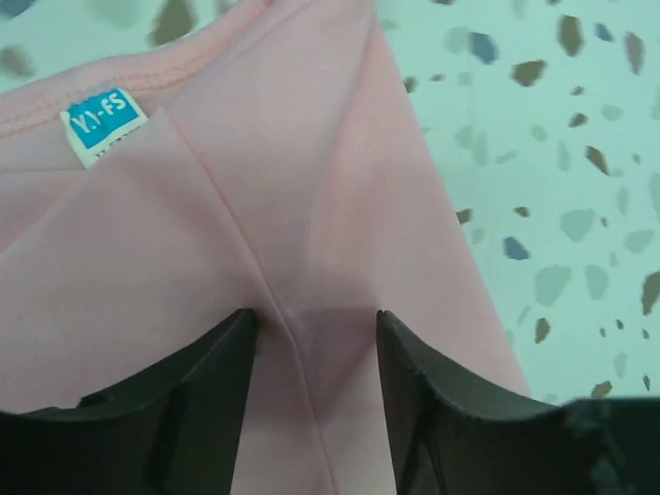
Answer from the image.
[request] Looking at this frame, should the TCP go left to align with the size label? Reply YES or NO.
[reply] YES
[request] Would the gripper still be short of the size label after advancing 8 centimetres in the direction it points? Reply YES or NO.
[reply] NO
[request] whats the distance to the pink cloth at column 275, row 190 from the gripper fingers
Give it in centimetres.
[reply] approx. 5 centimetres
